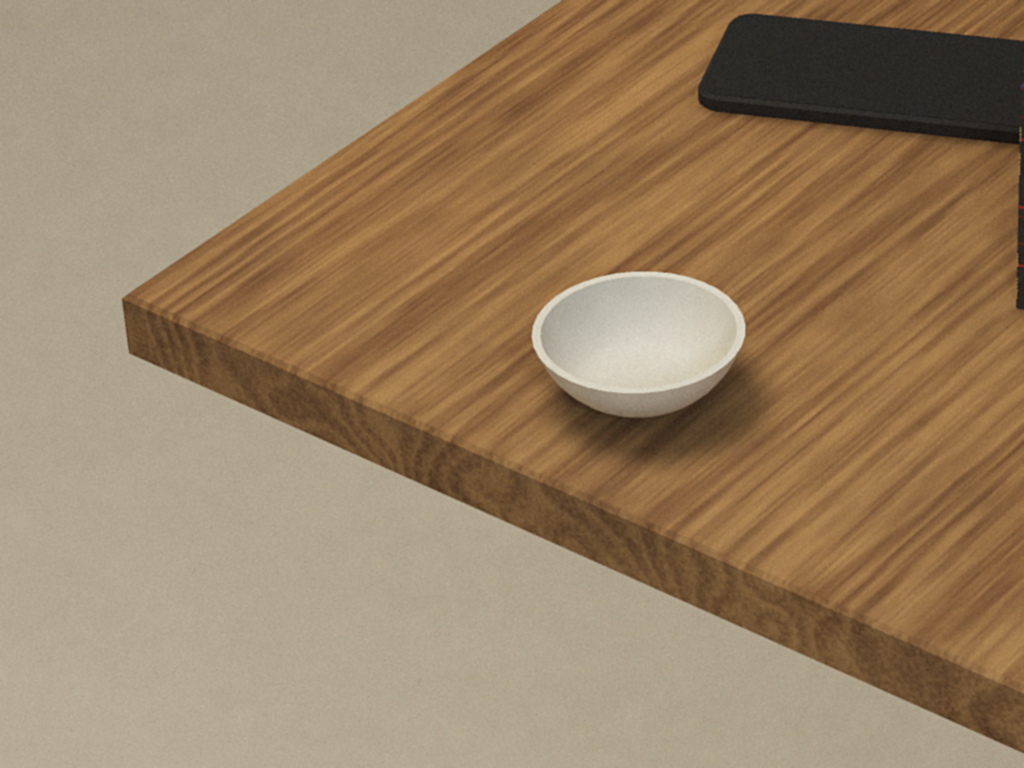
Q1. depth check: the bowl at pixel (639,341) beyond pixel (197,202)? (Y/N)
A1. N

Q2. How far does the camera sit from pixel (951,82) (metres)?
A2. ~1.64m

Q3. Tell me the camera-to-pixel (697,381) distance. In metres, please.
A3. ~1.45m

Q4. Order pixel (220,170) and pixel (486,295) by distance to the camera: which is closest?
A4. pixel (486,295)

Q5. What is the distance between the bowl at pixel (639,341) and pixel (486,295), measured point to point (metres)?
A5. ~0.07m

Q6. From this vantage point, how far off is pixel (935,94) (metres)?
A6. ~1.63m

